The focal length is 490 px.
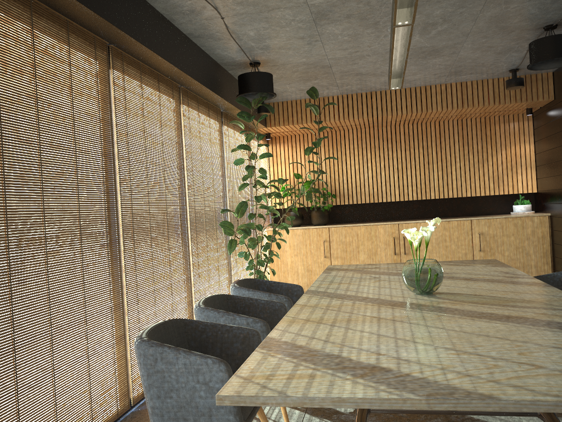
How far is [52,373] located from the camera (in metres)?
3.14

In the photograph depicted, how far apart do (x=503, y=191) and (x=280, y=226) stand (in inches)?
174

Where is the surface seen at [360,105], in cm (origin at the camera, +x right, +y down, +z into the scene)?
(135, -178, 820)

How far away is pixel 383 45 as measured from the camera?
5835 mm

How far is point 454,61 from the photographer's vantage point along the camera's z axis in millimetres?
6687

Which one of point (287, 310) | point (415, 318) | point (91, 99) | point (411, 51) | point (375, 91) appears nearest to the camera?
point (415, 318)

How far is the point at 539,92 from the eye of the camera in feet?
25.1

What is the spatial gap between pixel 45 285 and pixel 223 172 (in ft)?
12.8

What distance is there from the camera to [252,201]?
8257mm

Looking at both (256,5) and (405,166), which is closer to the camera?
(256,5)

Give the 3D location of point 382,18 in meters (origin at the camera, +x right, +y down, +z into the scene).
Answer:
(1.04, -1.97, 5.00)

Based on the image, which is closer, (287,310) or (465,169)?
(287,310)

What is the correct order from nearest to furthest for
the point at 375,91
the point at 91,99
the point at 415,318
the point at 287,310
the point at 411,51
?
the point at 415,318, the point at 91,99, the point at 287,310, the point at 411,51, the point at 375,91

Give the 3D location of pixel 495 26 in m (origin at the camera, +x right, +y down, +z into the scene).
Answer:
(2.39, -2.05, 5.42)

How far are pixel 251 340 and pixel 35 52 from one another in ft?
7.68

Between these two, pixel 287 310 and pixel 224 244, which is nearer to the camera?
pixel 287 310

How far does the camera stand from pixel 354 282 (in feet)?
14.0

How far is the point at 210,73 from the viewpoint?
5801 millimetres

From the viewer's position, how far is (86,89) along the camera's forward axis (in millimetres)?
3705

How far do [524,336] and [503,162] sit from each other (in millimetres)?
7272

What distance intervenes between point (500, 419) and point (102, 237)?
3.25 m

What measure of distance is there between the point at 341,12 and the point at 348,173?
4.82 metres

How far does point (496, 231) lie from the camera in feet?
27.2
